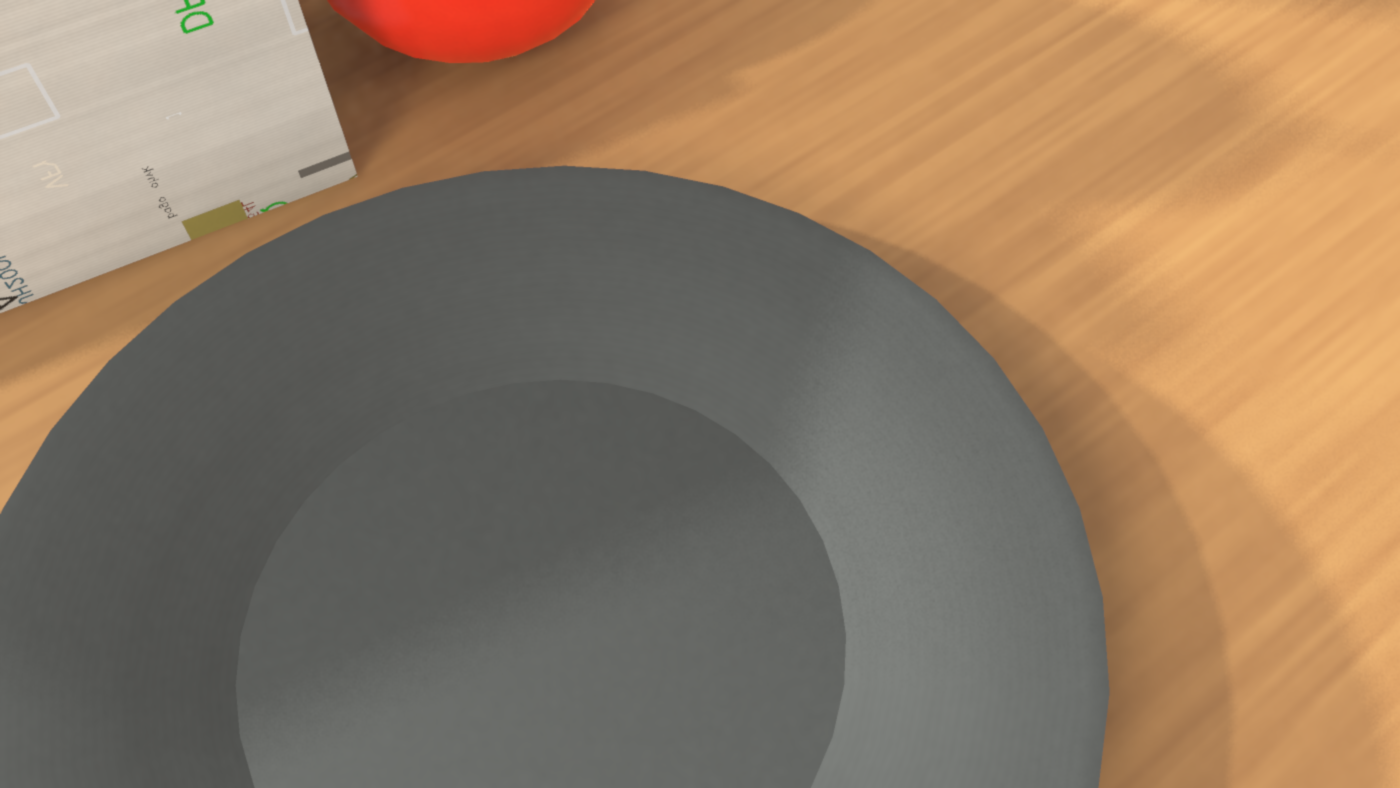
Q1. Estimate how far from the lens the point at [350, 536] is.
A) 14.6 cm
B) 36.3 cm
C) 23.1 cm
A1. C)

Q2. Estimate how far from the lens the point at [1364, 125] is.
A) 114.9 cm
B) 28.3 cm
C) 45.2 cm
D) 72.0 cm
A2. B)

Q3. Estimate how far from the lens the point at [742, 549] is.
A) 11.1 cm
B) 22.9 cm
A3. B)

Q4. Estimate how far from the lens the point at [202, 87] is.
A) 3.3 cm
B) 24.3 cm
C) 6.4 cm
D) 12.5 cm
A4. B)

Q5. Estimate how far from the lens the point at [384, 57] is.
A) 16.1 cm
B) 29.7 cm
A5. B)

